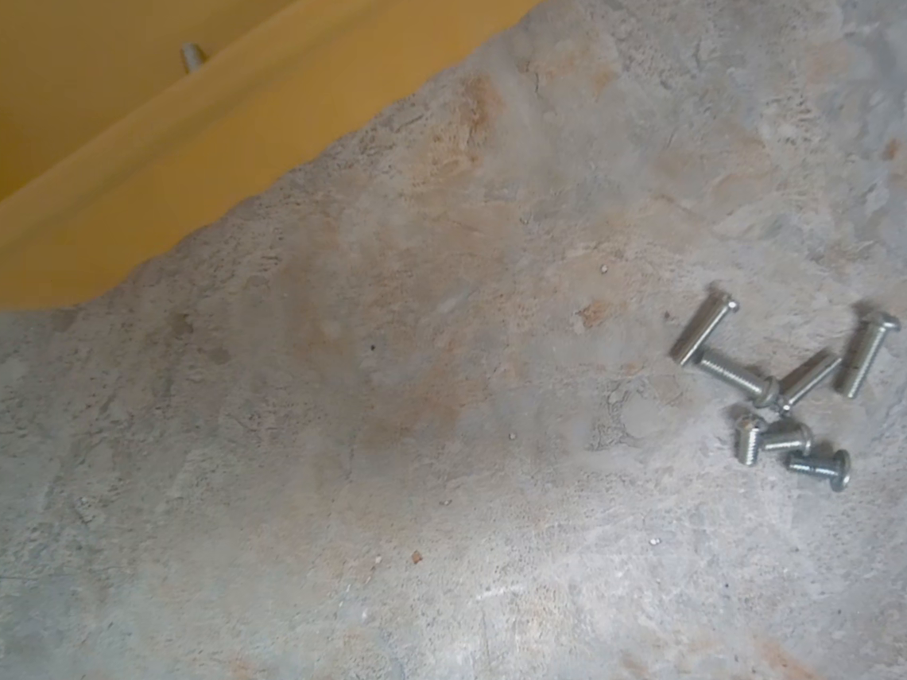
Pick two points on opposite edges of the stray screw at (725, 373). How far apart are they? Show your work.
Actual size ≈ 2.4 cm
Endpoints: (695, 359), (777, 398)
Size in the image = √((777 − 695)² + (398 − 359)²) = 91 px
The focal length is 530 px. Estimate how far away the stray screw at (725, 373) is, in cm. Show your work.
Depth = focal length × actual size / size in the image = 530 × 2.4 / 91 = 14.0 cm
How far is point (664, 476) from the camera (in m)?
0.158
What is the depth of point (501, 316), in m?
0.152
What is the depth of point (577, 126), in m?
0.144
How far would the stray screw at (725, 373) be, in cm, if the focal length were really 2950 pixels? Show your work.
Depth = focal length × actual size / size in the image = 2950 × 2.4 / 91 = 77.8 cm
